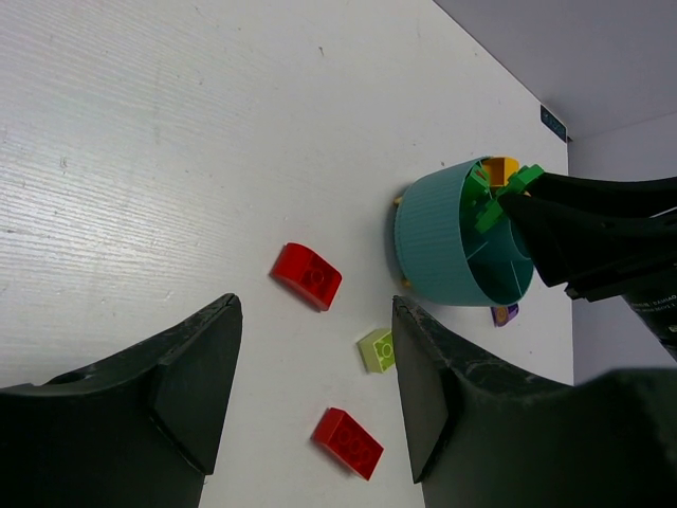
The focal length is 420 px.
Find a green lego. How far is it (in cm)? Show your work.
Position in the image: (377, 349)
Opposite edges: (373, 331), (380, 372)
Apparent size = sqrt((380 - 373)^2 + (372 - 331)^2) = 42 px
True size: about 4.0 cm
Depth = focal length * true size / apparent size = 420 * 4.0 / 42 = 40.0 cm
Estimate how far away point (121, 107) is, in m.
0.28
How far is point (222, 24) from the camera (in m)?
0.34
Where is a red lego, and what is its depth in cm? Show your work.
Position in the image: (340, 434)
Opposite edges: (337, 458), (361, 428)
Apparent size = sqrt((361 - 337)^2 + (458 - 428)^2) = 38 px
True size: about 3.3 cm
Depth = focal length * true size / apparent size = 420 * 3.3 / 38 = 36.5 cm
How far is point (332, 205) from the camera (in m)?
0.40
